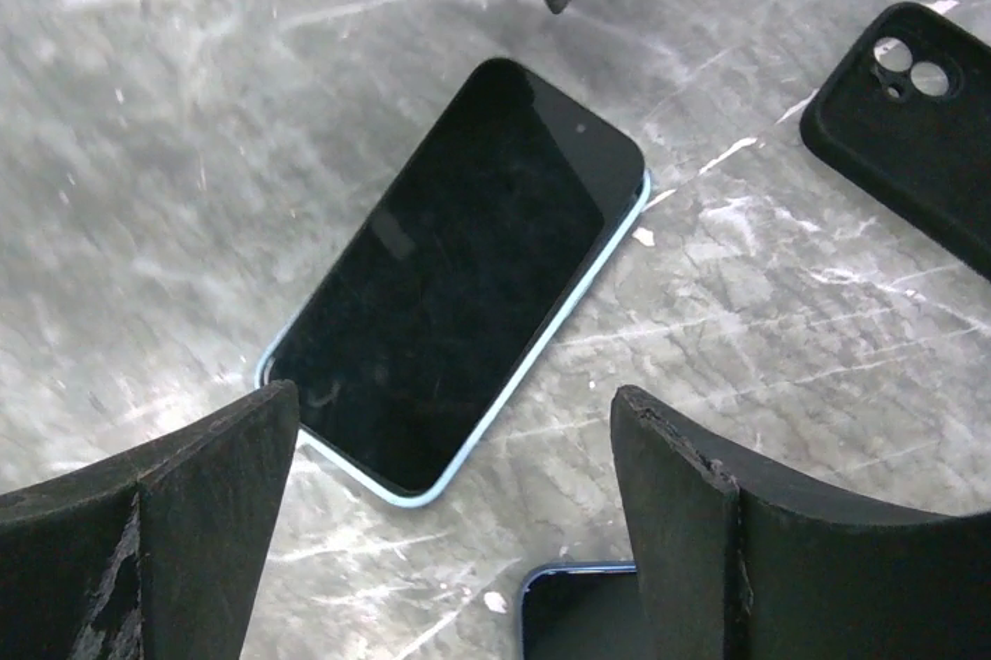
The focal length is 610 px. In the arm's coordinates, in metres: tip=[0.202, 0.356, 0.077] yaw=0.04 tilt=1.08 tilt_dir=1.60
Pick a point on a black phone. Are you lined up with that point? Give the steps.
Black phone: pixel (452, 288)
Where the gripper would land if it went straight down: (458, 412)
Error right in the picture ≈ -0.002 m
Error up in the picture ≈ 0.042 m
Picture right, in the arm's axes = (cos(yaw), sin(yaw)) = (cos(0.04), sin(0.04)) = (0.999, 0.040)
Picture up, in the arm's axes = (-sin(yaw), cos(yaw)) = (-0.040, 0.999)
Move = error right × picture right + error up × picture up = -0.002 × (0.999, 0.040) + 0.042 × (-0.040, 0.999) = (-0.004, 0.042) m
Goal = tip + move = (0.202, 0.356) + (-0.004, 0.042) = (0.198, 0.398) m
Distance to move = √((-0.004)² + 0.042²) = 0.042 m
Lined up (within 0.02 m)? 0.042 ≥ 0.02, so no
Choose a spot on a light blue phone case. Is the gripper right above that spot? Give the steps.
Light blue phone case: pixel (411, 502)
Where the gripper would land if it went straight down: (458, 412)
Error right in the picture ≈ -0.015 m
Error up in the picture ≈ -0.029 m
Picture right, in the arm's axes = (cos(yaw), sin(yaw)) = (cos(0.04), sin(0.04)) = (0.999, 0.040)
Picture up, in the arm's axes = (-sin(yaw), cos(yaw)) = (-0.040, 0.999)
Move = error right × picture right + error up × picture up = -0.015 × (0.999, 0.040) + (-0.029) × (-0.040, 0.999) = (-0.014, -0.030) m
Goal = tip + move = (0.202, 0.356) + (-0.014, -0.030) = (0.188, 0.326) m
Distance to move = √((-0.014)² + (-0.030)²) = 0.033 m
Lined up (within 0.02 m)? 0.033 ≥ 0.02, so no
